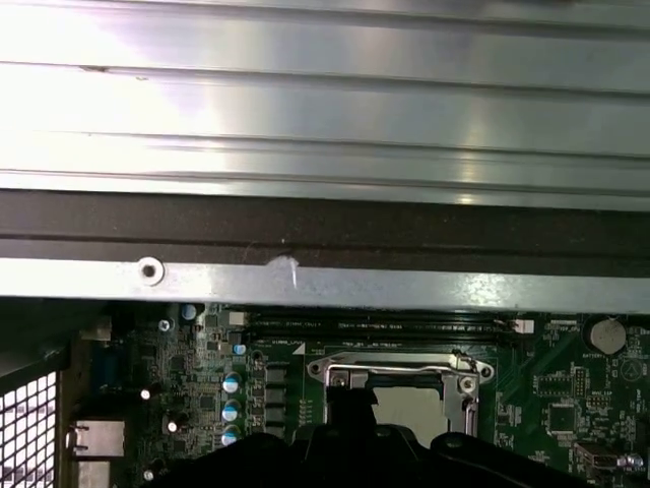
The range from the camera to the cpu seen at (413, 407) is 21.2 cm.
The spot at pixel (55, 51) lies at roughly 23.7 cm from the camera.
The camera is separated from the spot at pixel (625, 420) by 22.5 cm.
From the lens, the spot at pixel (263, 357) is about 21.8 cm away.
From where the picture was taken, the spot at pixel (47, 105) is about 24.2 cm away.
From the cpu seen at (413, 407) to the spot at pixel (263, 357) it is 8.4 cm.
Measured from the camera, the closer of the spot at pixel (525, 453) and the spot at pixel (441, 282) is the spot at pixel (441, 282).
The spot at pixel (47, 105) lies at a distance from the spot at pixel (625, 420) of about 38.6 cm.
